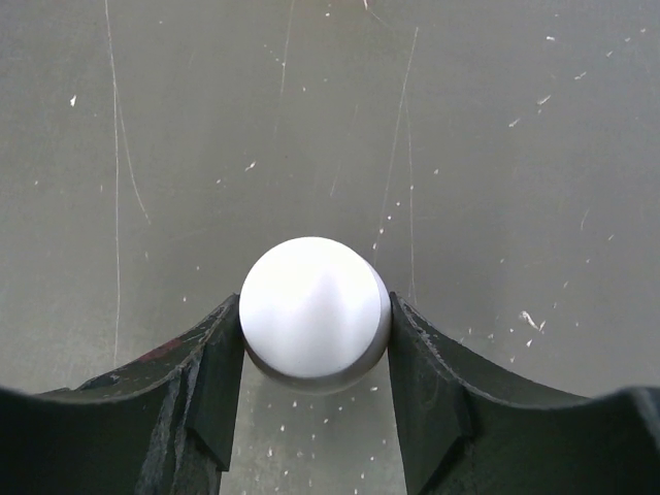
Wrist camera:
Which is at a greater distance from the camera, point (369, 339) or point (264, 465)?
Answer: point (264, 465)
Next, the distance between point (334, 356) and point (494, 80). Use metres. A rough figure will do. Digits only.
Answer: 0.19
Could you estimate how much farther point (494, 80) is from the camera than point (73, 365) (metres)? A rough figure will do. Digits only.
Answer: 0.03
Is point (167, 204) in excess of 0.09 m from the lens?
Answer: Yes.
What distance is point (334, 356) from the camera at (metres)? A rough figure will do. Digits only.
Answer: 0.11
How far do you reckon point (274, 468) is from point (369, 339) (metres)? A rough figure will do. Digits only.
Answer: 0.11
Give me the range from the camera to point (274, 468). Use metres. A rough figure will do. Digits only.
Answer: 0.18
